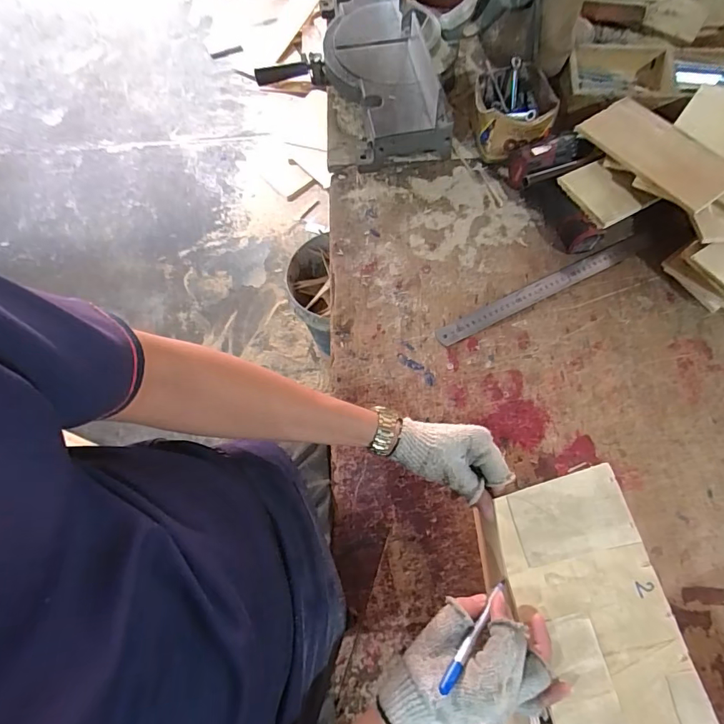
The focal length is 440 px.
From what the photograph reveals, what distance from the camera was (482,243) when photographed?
2.327 ft

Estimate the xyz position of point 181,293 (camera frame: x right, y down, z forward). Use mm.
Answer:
(-621, -232, 1578)

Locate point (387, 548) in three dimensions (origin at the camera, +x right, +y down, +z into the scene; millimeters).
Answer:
(33, 235, 542)

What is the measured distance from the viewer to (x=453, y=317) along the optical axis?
66.4 centimetres

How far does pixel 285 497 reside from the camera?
0.452 metres

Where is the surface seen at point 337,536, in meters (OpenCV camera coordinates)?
(-0.030, 0.223, 0.552)

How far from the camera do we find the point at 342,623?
1.443 ft

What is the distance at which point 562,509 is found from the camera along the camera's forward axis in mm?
443

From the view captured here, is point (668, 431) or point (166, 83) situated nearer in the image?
point (668, 431)

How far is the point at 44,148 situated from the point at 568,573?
2.312m

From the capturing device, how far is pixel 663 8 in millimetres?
775

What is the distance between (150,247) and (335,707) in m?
1.627

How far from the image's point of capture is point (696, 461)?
0.550 metres

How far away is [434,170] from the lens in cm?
77.5

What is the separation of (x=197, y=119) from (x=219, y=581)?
1980 mm

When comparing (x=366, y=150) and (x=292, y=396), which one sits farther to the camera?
(x=366, y=150)

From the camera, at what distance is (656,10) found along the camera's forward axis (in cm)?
77.7

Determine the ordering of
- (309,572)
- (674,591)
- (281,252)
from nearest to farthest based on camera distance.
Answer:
1. (309,572)
2. (674,591)
3. (281,252)

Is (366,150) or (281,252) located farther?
(281,252)

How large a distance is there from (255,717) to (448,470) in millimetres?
272

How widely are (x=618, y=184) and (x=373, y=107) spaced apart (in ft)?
1.368

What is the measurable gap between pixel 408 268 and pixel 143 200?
4.762 feet

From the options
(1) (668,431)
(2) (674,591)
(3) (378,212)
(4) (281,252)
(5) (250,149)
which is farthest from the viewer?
(5) (250,149)
